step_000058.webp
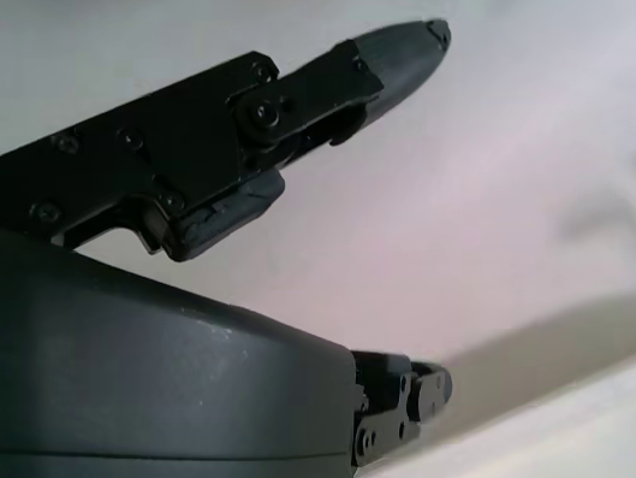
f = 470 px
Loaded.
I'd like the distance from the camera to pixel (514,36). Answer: 14 inches
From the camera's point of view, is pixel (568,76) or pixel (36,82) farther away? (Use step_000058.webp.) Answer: pixel (568,76)
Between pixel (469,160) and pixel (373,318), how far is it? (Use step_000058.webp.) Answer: 14 inches
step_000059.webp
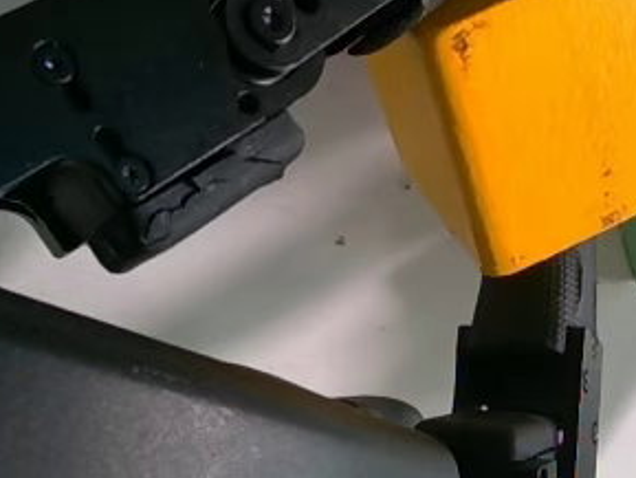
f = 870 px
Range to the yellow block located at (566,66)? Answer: 5 inches
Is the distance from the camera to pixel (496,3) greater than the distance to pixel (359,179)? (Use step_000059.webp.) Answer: no
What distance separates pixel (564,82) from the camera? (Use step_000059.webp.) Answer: 5 inches
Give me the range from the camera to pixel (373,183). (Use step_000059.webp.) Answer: 9 inches
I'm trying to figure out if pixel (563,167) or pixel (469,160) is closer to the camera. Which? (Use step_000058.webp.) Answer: pixel (469,160)
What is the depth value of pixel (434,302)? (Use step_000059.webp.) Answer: 10 inches
